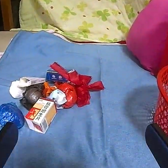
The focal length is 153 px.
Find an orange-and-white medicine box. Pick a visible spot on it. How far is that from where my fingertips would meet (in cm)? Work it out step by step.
Where the fingertips would meet: pixel (81, 119), depth ≈ 12.9 cm
Orange-and-white medicine box: pixel (40, 114), depth ≈ 35.0 cm
Ahead = object depth − fingertip depth = 35.0 − 12.9 = 22.1 cm
Right of the fingertips ≈ -9.4 cm
Down from the fingertips ≈ 5.3 cm
Straight-line distance = √(ahead² + right² + down²) = √(22.1² + (-9.4)² + 5.3²) = 24.6 cm
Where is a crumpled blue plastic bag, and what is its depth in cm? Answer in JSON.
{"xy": [4, 116], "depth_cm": 32.9}
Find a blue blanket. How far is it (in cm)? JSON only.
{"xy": [103, 151], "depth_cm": 31.1}
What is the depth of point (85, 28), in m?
1.01
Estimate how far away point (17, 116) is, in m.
0.33
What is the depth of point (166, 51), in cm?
47.9
